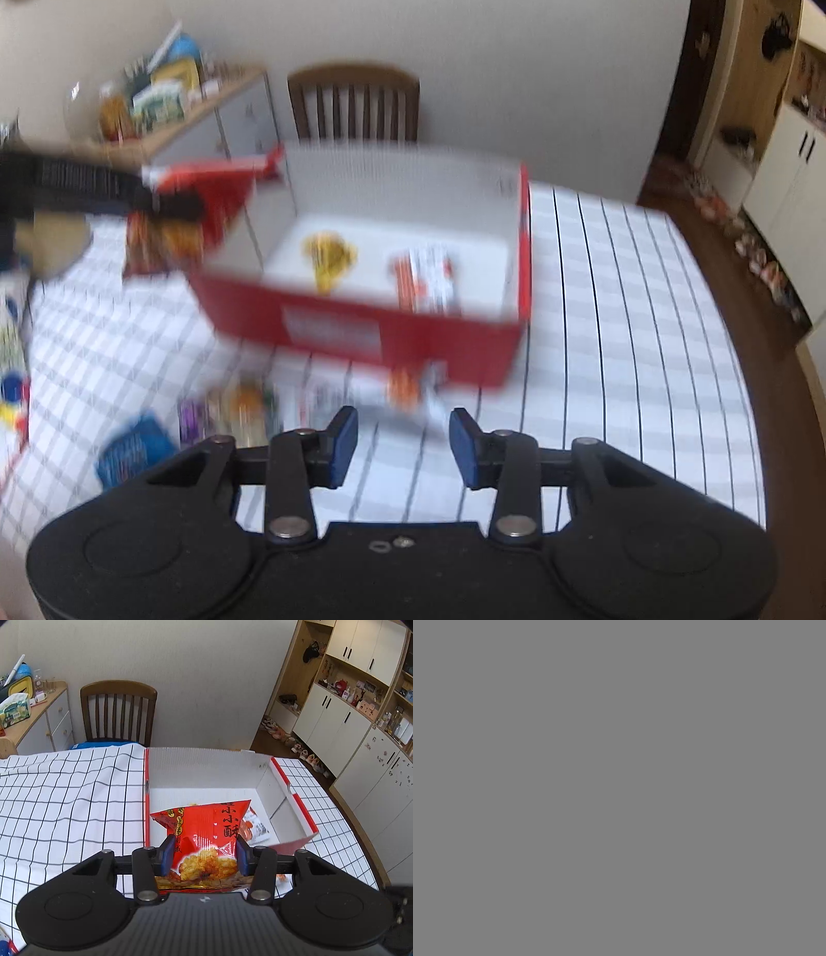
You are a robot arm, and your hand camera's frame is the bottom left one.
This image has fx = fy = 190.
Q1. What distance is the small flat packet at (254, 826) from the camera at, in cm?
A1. 36.0 cm.

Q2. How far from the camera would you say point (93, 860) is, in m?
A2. 0.080 m.

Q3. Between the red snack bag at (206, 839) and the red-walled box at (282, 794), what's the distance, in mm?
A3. 293 mm.

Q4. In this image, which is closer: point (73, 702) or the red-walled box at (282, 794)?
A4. The red-walled box at (282, 794).

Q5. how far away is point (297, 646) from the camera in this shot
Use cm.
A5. 200.9 cm.

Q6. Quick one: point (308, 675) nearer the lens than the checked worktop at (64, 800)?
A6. No.

